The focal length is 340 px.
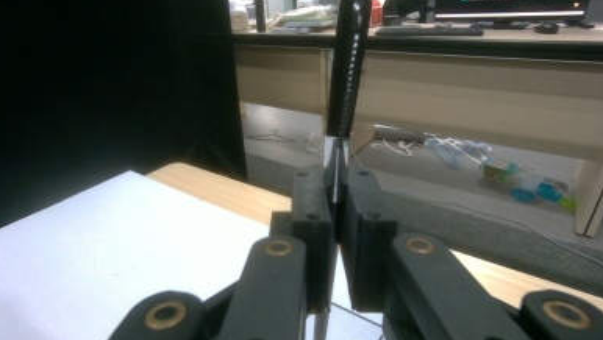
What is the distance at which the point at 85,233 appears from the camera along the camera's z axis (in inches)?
17.87

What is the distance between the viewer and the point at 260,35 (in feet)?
4.063

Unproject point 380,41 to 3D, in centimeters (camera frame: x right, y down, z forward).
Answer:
(23.3, -38.1, 100.4)

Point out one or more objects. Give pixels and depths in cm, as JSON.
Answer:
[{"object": "black ribbed handle", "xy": [347, 61], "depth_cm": 8.3}]

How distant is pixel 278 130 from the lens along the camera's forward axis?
2.479 m

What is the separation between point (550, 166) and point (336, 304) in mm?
2021

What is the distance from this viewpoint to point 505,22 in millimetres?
1520

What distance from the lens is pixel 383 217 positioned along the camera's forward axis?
7.7 cm

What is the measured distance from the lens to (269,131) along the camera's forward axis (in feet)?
8.112

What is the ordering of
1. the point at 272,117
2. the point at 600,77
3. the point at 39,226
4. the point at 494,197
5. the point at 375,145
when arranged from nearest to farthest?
the point at 39,226 < the point at 600,77 < the point at 494,197 < the point at 375,145 < the point at 272,117

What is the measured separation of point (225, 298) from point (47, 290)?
413 millimetres

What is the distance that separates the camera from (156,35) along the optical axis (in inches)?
47.09

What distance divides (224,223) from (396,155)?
1758 millimetres

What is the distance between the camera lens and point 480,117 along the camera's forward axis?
4.596 ft

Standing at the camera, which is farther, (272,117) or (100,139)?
(272,117)

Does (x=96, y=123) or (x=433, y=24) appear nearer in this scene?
(x=96, y=123)

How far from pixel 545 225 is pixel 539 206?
144 millimetres

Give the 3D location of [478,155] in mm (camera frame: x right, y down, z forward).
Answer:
(1056, -88, 2020)
